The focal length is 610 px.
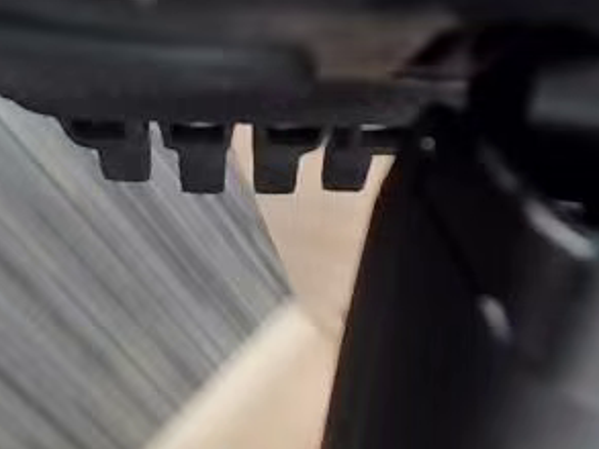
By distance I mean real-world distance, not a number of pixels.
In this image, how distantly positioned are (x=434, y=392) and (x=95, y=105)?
0.061 m

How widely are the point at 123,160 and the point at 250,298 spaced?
0.628 metres

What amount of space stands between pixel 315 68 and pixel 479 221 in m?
0.024

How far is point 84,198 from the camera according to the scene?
2.013ft

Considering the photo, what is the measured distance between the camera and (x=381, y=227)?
0.063 metres

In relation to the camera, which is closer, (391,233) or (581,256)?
(581,256)

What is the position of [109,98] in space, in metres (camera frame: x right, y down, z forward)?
(-0.025, -0.016, 0.078)

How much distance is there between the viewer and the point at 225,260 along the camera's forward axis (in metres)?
0.727

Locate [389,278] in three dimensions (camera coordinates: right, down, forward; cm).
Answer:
(0.8, 0.5, 5.5)

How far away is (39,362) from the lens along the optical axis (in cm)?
61.8

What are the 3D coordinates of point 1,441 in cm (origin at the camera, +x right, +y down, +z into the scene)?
(-30.5, 22.3, 61.1)

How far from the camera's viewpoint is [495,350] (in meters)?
0.043

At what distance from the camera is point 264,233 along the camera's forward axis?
0.751 m

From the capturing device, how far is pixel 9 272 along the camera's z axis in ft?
1.915

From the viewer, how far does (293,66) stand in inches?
2.31

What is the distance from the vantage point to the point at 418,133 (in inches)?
2.42

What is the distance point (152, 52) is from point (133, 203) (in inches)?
24.21

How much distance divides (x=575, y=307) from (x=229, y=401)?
75.7 centimetres

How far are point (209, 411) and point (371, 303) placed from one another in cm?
74.0
